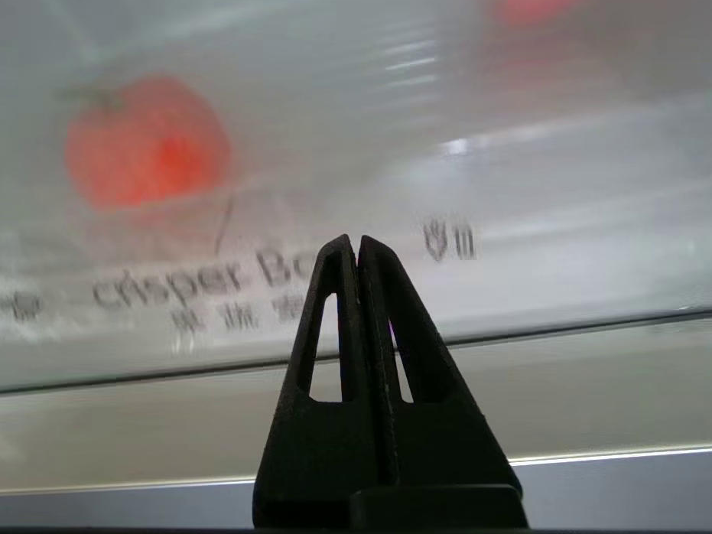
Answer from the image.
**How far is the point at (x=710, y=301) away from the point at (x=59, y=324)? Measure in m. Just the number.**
0.325

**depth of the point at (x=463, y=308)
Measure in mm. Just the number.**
243

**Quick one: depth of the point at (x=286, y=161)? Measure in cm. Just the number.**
20.0

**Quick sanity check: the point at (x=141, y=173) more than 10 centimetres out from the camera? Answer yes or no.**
yes

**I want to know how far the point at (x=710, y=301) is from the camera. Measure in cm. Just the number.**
23.9

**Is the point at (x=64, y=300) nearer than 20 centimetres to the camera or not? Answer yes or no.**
no

